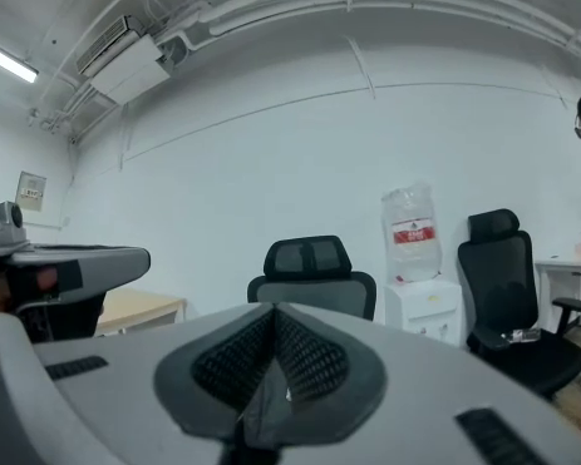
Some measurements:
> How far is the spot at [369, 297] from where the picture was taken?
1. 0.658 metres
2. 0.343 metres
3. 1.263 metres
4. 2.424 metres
1
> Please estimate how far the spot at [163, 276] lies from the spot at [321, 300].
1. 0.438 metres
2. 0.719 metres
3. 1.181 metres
3
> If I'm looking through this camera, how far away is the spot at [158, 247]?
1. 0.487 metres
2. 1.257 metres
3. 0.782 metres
2
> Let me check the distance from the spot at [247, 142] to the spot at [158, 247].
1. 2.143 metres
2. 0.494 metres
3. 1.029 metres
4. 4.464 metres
3
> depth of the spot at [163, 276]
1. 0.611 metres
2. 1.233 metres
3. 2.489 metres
2
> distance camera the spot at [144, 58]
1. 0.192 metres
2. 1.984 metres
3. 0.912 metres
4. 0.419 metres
3
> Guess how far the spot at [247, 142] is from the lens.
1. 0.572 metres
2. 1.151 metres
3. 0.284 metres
2
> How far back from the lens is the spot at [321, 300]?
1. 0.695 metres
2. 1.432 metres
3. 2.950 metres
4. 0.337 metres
1
